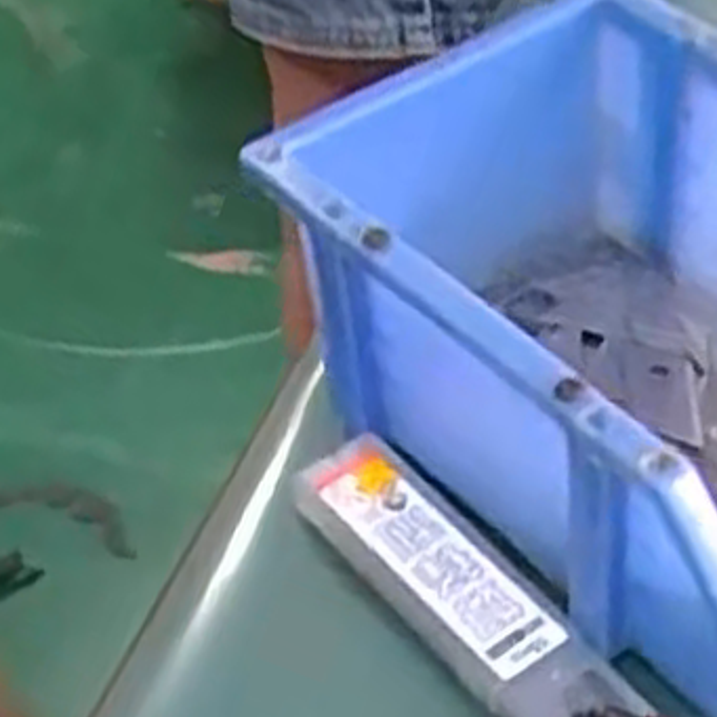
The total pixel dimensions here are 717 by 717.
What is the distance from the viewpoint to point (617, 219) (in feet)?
1.418

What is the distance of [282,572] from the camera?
379mm

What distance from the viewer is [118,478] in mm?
1429

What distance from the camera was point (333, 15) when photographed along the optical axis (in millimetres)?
617

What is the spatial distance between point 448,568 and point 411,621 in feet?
0.049

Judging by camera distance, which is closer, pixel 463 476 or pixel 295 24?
pixel 463 476

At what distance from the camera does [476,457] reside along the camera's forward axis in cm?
35.7

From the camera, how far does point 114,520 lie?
54.35 inches

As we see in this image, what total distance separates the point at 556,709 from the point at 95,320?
1301mm

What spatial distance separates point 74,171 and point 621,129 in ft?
4.639

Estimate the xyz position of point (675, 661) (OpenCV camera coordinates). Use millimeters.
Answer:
(68, 65, 316)

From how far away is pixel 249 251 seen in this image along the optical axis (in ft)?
5.189

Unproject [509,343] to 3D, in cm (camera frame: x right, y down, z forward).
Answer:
(3.0, -0.3, 30.3)

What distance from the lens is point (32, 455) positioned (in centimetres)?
146.4

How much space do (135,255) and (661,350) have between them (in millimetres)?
1271

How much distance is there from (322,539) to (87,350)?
120.0cm

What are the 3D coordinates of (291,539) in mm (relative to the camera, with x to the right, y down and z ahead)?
(-17, 45, 379)

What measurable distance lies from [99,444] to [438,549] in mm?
1136

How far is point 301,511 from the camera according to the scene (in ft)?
1.232
